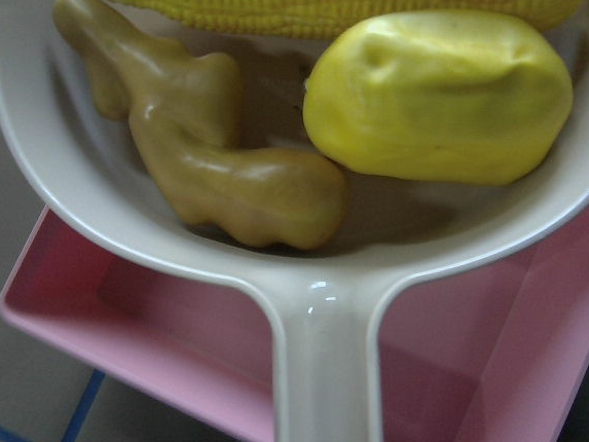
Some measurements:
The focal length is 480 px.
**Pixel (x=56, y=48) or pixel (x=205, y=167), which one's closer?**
Pixel (x=205, y=167)

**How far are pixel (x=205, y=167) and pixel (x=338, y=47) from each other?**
Approximately 5.7 cm

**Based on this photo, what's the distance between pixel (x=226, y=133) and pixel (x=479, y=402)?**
Approximately 28.9 cm

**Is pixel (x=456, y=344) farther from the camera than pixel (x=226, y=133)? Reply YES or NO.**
YES

